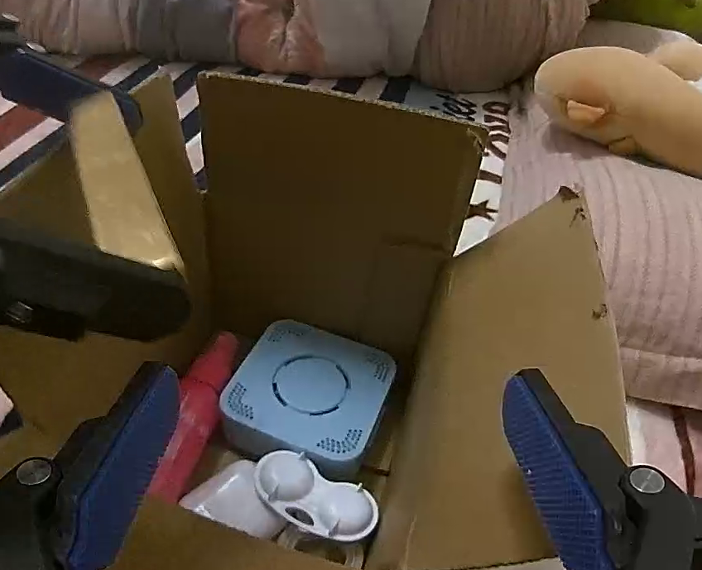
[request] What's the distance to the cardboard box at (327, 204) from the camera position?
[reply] It's about 23.9 cm away.
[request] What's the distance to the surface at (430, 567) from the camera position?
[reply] It's about 12.8 cm away.
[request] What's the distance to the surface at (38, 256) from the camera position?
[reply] It's about 8.1 cm away.
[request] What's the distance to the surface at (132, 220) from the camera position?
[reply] It's about 12.0 cm away.
